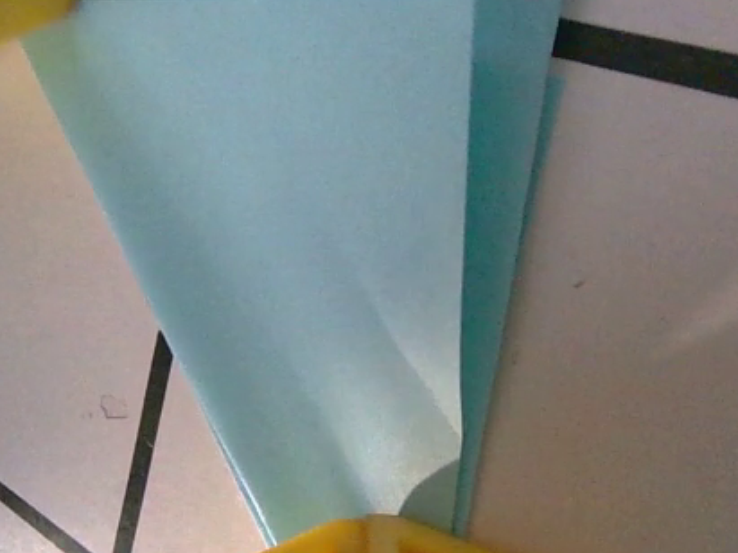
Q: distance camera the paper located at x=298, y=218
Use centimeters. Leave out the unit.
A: 9.4
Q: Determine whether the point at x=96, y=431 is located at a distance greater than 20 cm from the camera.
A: no
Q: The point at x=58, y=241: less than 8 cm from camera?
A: no
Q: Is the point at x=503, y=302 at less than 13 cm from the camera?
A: yes
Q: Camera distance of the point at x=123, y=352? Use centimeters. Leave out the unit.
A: 11.3
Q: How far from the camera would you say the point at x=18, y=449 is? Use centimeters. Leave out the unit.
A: 12.9
